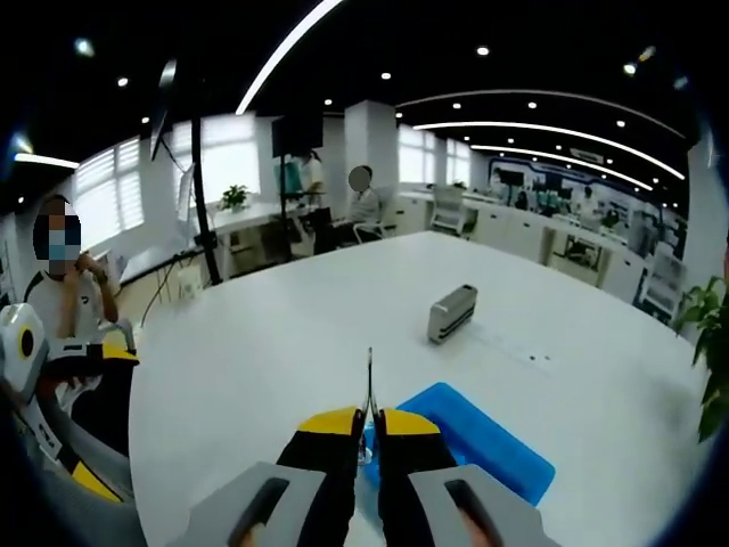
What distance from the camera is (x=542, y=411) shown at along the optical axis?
226mm

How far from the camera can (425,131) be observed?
187.07 inches

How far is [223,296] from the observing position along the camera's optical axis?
20.49 inches

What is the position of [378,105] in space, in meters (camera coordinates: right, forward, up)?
(0.183, 3.139, 3.116)

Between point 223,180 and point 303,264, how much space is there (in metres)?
3.694

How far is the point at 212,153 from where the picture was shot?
2806 millimetres

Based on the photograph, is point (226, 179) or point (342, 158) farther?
point (342, 158)

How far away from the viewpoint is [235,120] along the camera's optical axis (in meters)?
2.792

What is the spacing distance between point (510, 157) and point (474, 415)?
6704mm

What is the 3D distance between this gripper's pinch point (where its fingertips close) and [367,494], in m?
0.137

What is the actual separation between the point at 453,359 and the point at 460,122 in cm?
529.7

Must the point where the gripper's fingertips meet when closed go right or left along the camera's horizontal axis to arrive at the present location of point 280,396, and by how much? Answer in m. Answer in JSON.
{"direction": "left", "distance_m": 0.118}

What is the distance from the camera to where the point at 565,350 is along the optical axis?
322mm

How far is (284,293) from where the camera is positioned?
53.4 cm

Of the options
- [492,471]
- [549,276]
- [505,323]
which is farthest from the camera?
[549,276]

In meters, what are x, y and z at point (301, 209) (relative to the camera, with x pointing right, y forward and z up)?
(-0.587, 1.973, 0.723)

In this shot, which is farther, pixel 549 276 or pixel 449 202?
pixel 449 202

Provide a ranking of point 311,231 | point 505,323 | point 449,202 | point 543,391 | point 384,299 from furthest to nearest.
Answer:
point 449,202 > point 311,231 > point 384,299 > point 505,323 > point 543,391

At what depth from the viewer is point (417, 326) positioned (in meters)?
0.418

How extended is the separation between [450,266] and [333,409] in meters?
0.551

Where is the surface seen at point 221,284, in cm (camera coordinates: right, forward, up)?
(-41.2, 58.7, 1.9)

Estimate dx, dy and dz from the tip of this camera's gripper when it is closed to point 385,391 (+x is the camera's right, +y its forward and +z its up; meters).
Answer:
(0.019, 0.165, -0.068)

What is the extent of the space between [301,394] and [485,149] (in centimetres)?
705.5

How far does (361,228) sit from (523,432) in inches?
82.48

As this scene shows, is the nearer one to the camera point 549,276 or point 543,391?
point 543,391

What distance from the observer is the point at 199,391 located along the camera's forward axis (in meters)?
0.263

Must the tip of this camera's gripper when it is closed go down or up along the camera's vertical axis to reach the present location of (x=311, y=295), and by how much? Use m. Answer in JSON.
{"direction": "up", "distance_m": 0.051}
